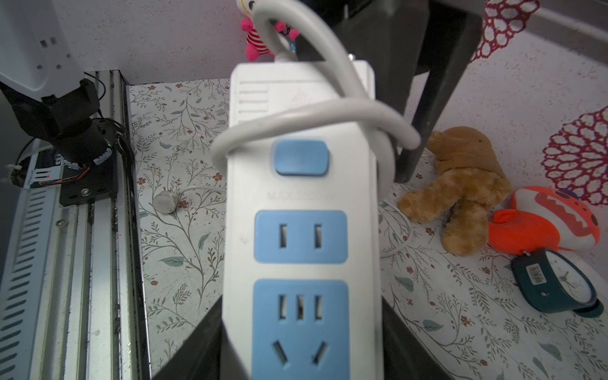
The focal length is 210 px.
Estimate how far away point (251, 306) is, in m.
0.069
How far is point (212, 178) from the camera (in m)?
0.415
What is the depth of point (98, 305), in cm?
27.0
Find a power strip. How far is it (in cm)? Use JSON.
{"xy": [299, 197], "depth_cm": 7.4}
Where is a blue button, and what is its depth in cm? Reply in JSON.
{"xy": [300, 158], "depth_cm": 7.4}
